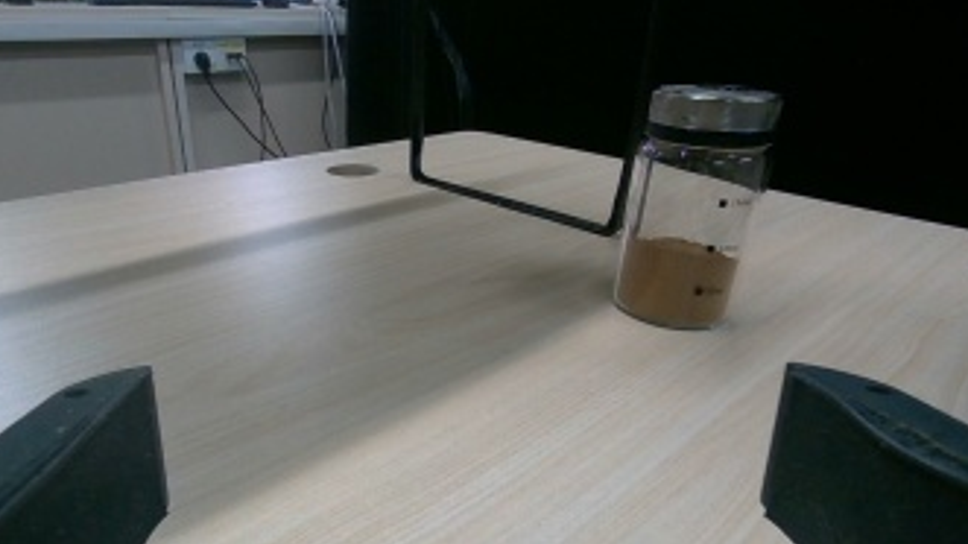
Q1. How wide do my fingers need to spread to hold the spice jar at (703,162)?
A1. about 5.5 centimetres

